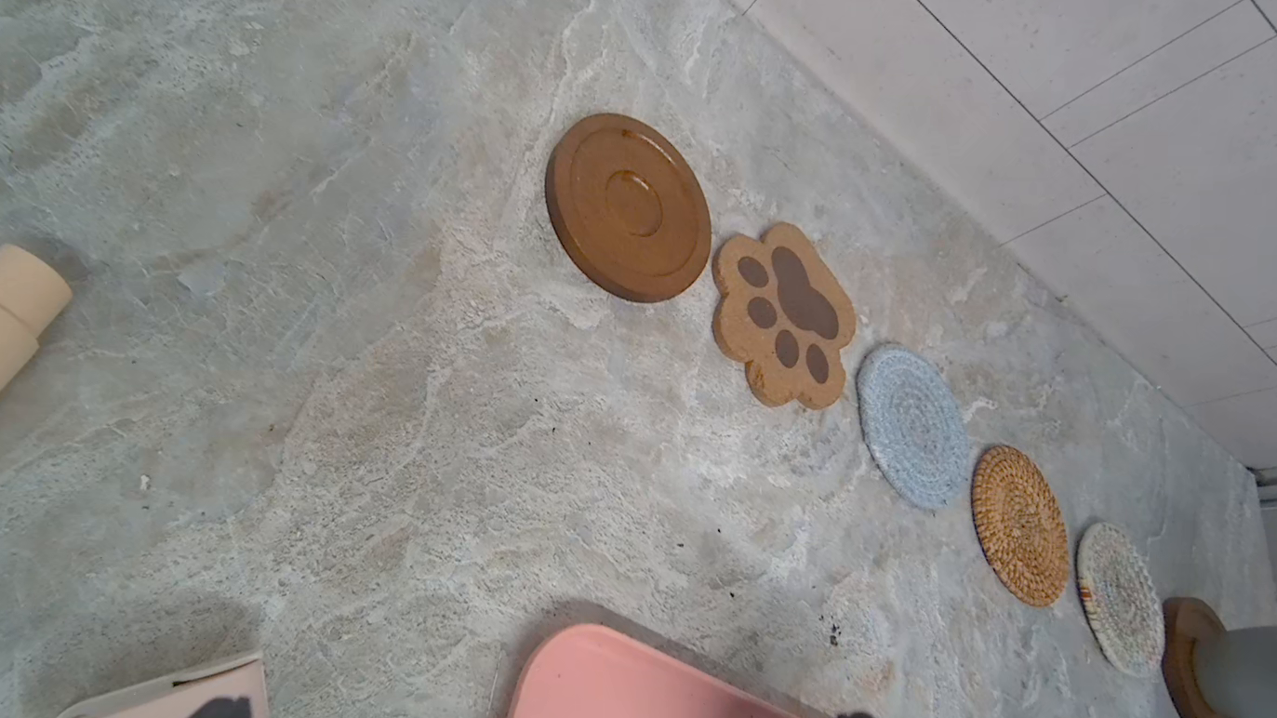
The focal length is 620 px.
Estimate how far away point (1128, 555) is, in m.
0.516
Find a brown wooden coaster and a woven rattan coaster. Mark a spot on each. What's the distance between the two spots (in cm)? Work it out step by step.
Brown wooden coaster: pixel (625, 194), depth ≈ 36.9 cm
Woven rattan coaster: pixel (1115, 586), depth ≈ 49.4 cm
Difference in the image plane ≈ 48.0 cm
Depth difference = 49.4 − 36.9 = 12.5 cm
Straight-line distance = √(difference in the image plane² + depth difference²) = √(48.0² + 12.5²) = 49.6 cm
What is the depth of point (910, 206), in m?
0.520
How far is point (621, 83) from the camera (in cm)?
40.0
